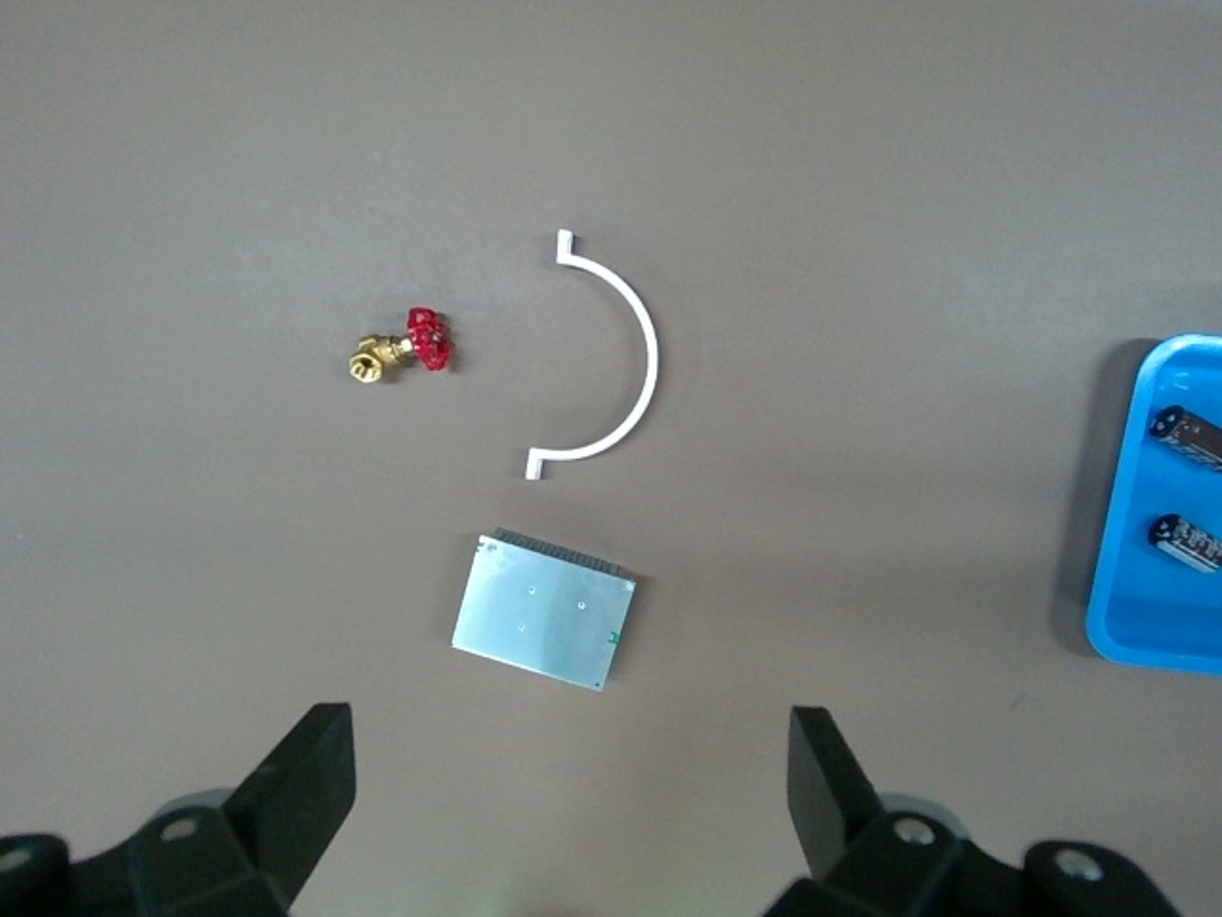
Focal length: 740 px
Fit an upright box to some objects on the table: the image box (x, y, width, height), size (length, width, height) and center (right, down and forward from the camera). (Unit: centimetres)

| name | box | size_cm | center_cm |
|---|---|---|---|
| white curved bracket | [525, 229, 134, 251] | [19.3, 9.4, 2.3] | [-0.9, -7.5, 59.5] |
| brass valve | [349, 334, 65, 50] | [4.8, 3.2, 3.4] | [-18.3, -8.4, 59.7] |

